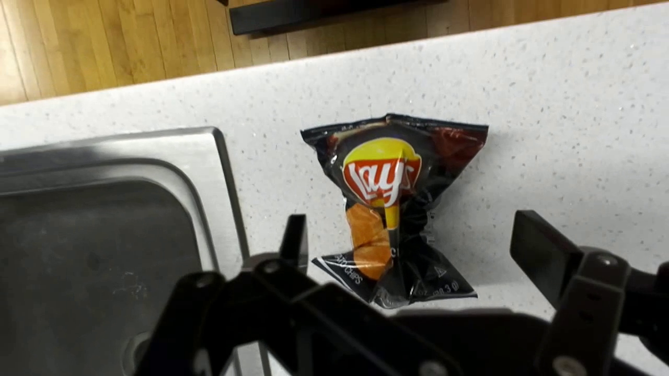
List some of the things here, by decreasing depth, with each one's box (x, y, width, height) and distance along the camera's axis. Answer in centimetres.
1. stainless steel sink: [0, 128, 248, 248]; 51.1 cm
2. black chip bag: [302, 114, 186, 194]; 24.2 cm

